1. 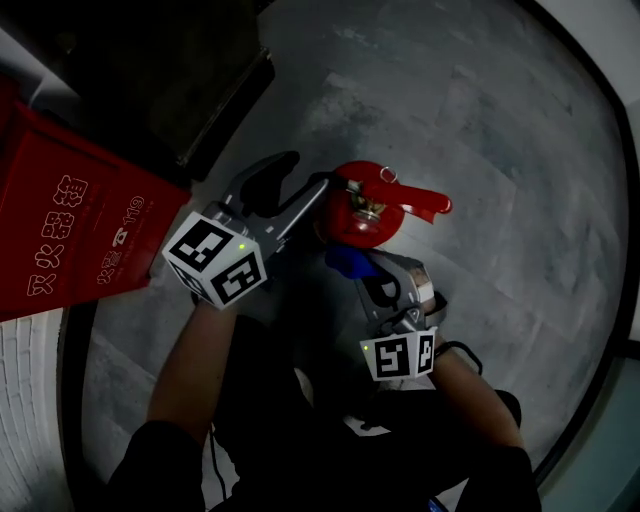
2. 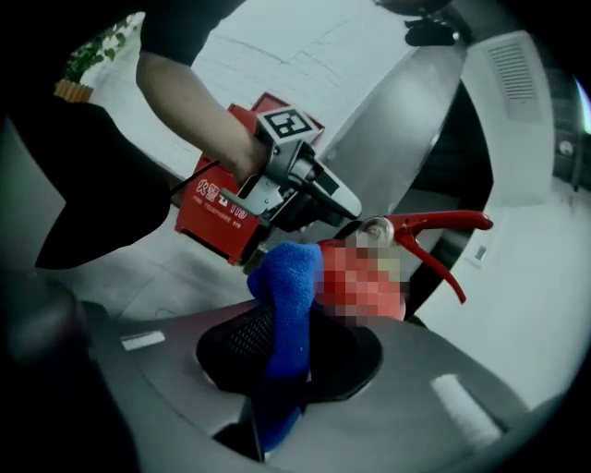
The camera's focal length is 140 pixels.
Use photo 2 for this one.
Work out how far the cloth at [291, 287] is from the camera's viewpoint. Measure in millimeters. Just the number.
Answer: 93
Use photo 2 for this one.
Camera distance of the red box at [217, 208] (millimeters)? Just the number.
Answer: 515
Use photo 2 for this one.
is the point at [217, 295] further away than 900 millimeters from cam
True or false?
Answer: False
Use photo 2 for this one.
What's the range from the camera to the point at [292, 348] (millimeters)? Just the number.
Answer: 83
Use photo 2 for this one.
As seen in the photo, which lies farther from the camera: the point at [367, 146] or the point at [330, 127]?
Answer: point at [330, 127]
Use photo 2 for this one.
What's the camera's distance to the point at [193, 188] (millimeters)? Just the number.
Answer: 483
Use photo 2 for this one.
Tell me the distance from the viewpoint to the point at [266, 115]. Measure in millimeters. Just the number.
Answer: 161
